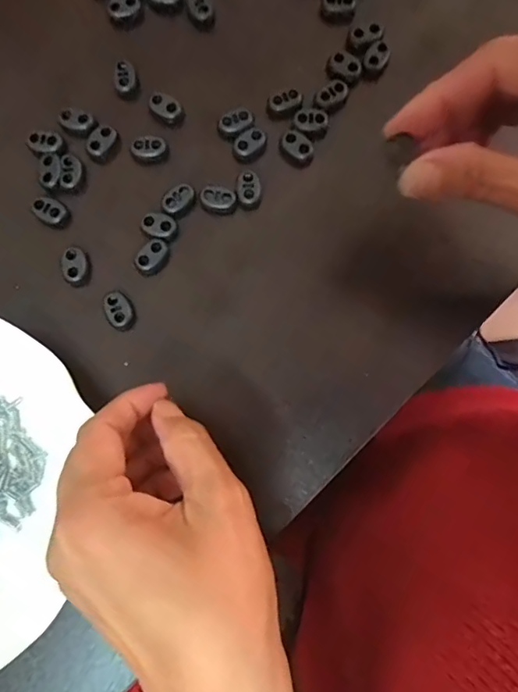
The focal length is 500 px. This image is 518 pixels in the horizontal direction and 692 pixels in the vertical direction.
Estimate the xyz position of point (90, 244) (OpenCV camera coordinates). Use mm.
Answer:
(-99, -60, 289)

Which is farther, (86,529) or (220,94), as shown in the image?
(220,94)

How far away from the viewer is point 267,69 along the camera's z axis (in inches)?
12.20

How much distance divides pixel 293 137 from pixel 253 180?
3.5cm

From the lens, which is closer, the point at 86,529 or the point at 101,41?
the point at 86,529

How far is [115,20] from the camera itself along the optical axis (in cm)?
30.2

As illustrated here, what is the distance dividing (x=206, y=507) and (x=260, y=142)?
0.695 feet

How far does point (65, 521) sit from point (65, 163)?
0.684 ft

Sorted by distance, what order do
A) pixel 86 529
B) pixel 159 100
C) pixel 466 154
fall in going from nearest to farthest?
pixel 86 529
pixel 466 154
pixel 159 100

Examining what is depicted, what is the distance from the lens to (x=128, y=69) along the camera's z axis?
11.61 inches

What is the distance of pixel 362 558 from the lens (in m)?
0.27

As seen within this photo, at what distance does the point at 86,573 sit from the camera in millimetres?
163

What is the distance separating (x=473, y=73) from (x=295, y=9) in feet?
0.61

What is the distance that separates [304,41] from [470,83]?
170 mm

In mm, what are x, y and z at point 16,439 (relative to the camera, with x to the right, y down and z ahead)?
(-129, 50, 264)

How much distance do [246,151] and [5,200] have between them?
148 millimetres

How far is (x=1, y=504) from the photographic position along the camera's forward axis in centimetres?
25.9

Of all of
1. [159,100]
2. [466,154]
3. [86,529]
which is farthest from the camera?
[159,100]

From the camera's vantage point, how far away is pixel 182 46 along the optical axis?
12.24 inches

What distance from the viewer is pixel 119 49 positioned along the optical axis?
0.30m

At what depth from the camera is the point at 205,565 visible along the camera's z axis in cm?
16.9

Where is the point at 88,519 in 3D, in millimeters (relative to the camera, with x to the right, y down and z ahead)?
(-57, 58, 166)
